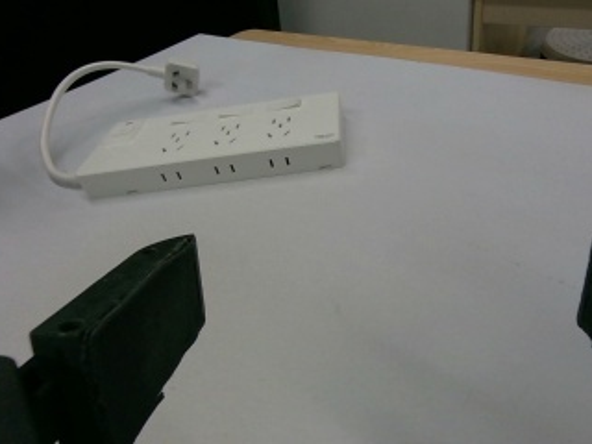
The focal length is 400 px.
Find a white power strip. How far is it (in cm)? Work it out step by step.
Pixel: (276, 137)
Opposite edges: (84, 163), (341, 129)
Apparent span = √((341 - 84)² + (163 - 129)²) = 259 px
Real span ≈ 21.3 cm
Depth = focal length · real span / apparent span = 400 · 21.3 / 259 = 32.9 cm
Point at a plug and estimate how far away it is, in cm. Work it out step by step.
Pixel: (180, 78)
Opposite edges: (178, 92), (184, 61)
Apparent span = √((184 - 178)² + (92 - 61)²) = 32 px
Real span ≈ 3.4 cm
Depth = focal length · real span / apparent span = 400 · 3.4 / 32 = 42.5 cm
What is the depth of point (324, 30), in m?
1.734
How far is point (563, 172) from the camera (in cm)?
27.4
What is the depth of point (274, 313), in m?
0.219
